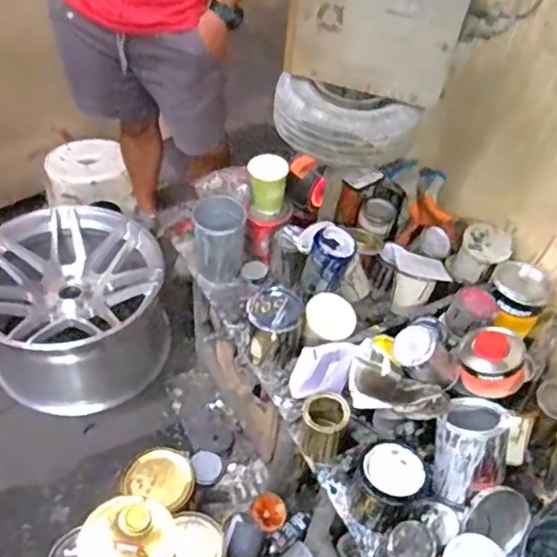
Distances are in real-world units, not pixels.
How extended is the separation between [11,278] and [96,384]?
15.33 inches

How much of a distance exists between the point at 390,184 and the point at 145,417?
37.43 inches

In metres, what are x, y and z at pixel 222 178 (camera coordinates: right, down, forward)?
(-0.117, -0.207, 1.259)

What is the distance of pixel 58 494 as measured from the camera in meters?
1.48

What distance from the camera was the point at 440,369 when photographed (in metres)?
0.96

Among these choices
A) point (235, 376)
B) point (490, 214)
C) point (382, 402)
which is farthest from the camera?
point (235, 376)

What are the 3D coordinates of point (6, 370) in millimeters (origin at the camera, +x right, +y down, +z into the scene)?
(-790, 269, 1702)

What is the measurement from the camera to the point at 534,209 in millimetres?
1110

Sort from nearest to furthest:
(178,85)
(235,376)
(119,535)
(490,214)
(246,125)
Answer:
(119,535)
(490,214)
(235,376)
(178,85)
(246,125)

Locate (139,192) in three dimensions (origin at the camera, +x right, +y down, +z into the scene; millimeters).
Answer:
(-477, -290, 2055)

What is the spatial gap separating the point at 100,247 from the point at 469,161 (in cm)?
106.7

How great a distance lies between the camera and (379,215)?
4.319 feet

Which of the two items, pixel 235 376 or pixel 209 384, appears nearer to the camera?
pixel 235 376

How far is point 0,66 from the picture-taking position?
1.92 meters

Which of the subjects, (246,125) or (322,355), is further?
(246,125)

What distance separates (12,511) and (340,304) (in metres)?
1.00

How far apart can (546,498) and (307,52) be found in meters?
0.79

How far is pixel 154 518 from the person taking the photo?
1.04 meters

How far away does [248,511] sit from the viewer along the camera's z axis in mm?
1509

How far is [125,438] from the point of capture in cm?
163.8

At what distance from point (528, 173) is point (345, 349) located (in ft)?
1.54

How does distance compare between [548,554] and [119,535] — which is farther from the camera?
[119,535]

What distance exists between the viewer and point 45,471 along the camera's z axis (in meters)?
1.58
